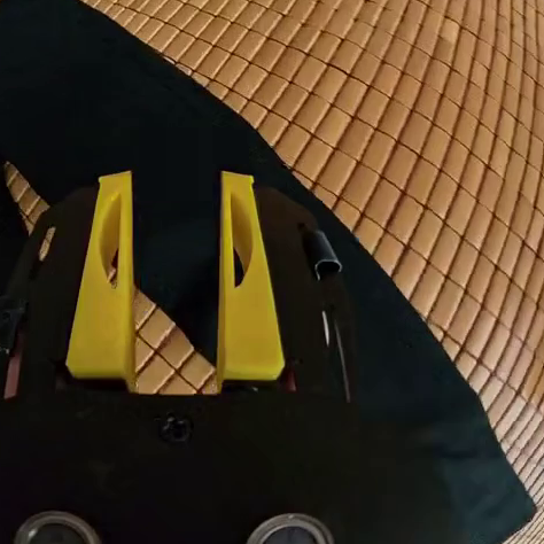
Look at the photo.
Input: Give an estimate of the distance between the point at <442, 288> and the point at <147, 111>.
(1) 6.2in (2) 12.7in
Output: 2
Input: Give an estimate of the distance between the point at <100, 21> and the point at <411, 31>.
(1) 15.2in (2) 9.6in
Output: 1
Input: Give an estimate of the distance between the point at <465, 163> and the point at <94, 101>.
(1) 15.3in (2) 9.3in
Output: 1
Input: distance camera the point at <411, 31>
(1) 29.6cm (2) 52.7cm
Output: 1
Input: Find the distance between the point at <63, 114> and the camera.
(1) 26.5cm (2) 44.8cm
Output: 1
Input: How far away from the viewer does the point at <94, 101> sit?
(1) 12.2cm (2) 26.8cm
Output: 2
